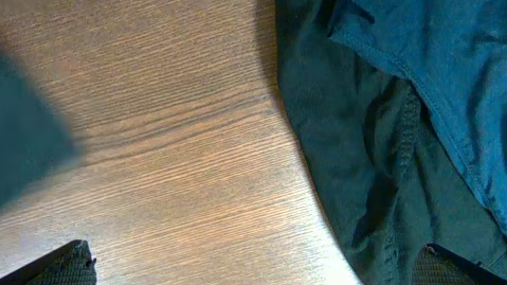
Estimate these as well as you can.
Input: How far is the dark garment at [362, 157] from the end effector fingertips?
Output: 18.1 centimeters.
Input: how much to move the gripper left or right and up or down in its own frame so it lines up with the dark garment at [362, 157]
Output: Right 8.0 centimeters, then down 5.0 centimeters.
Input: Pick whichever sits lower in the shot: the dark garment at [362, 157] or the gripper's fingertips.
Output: The gripper's fingertips.
